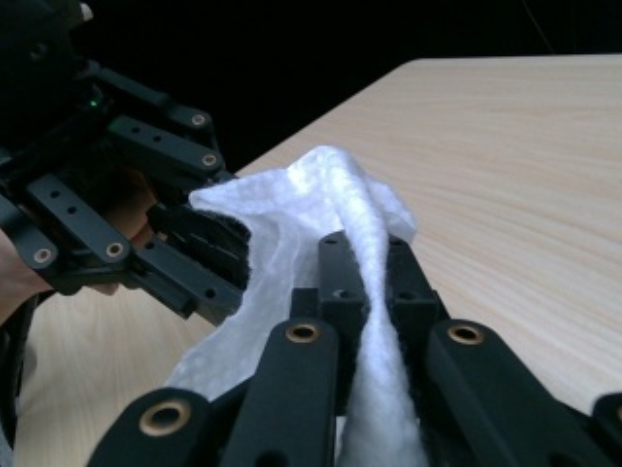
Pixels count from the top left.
Q: I'd like the distance from the camera to the white wipe at pixel (333,209). [cm]
A: 12.0
Q: Depth of the point at (292,234) from the viewer, in cm?
A: 11.7
Q: Estimate the distance from the camera to the point at (543,421). [cm]
A: 5.0
Q: Give an estimate of the distance between the point at (80,164) and the white wipe at pixel (333,209). [cm]
A: 10.7
Q: From the viewpoint of this shot, is the point at (80,164) under 40 centimeters away?
A: yes
Q: how much further back is the point at (4,189) compared to the point at (393,403)
[cm]
A: 8.5
Q: Give me the range from the camera to the point at (162,429). [cm]
A: 5.1
Q: In this picture, how far from the camera is the point at (360,106), in cm?
A: 55.6
